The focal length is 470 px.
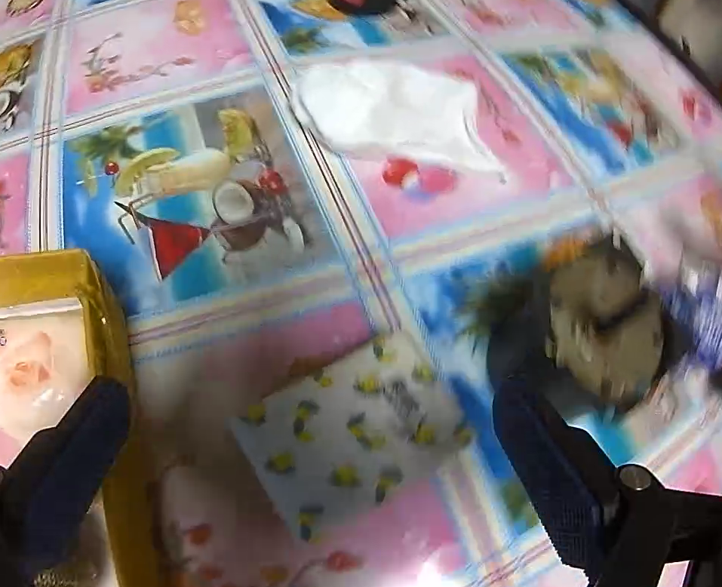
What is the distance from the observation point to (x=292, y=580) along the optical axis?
150mm

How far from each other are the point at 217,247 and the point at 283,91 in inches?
4.34

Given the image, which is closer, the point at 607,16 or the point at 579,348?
the point at 579,348

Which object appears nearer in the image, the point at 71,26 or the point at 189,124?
the point at 189,124

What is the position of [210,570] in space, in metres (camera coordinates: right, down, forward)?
(-0.053, 0.106, 0.146)

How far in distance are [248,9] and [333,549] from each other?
1.112 feet

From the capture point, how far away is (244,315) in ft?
0.629

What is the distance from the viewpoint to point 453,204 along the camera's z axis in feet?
0.760

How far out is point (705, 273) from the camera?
0.781ft

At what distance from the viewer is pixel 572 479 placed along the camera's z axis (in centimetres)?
7.4

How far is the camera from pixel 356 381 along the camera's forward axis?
0.187 metres

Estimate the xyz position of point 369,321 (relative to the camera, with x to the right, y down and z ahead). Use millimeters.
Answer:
(4, 12, 199)

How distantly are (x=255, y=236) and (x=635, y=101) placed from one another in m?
0.316

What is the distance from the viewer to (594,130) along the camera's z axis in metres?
0.279

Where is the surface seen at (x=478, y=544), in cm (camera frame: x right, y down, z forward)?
(4.9, 10.1, 16.4)

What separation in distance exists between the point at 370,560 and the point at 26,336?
15.6 centimetres

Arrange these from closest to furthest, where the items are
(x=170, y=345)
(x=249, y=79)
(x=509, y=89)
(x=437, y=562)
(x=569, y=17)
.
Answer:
(x=437, y=562), (x=170, y=345), (x=249, y=79), (x=509, y=89), (x=569, y=17)

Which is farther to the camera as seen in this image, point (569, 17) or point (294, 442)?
point (569, 17)

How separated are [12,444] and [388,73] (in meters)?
0.250

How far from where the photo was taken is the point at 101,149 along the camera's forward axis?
0.716 ft

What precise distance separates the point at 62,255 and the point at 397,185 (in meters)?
0.160

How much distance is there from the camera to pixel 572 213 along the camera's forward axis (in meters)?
0.242

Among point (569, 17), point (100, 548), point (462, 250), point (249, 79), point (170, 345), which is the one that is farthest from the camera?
point (569, 17)
